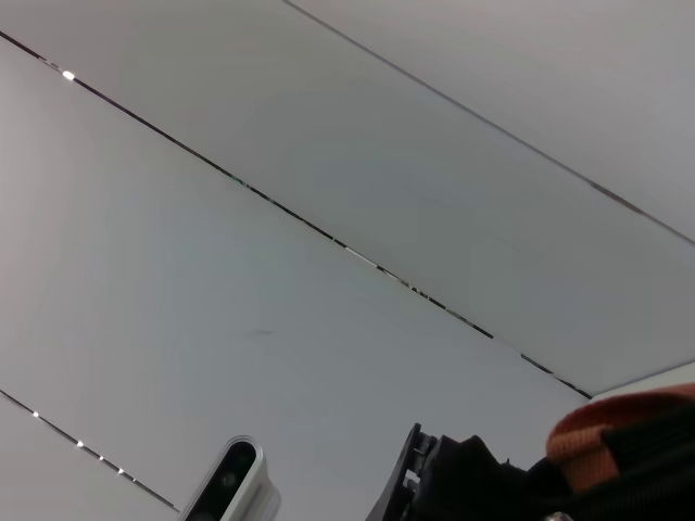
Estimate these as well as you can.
In this image, the depth of the spot at pixel (x=379, y=384) is roughly 0.897 m.
The spot at pixel (x=51, y=271) sits 0.888 m from the camera.
The spot at pixel (x=439, y=292) appears at a camera distance of 0.907 m.
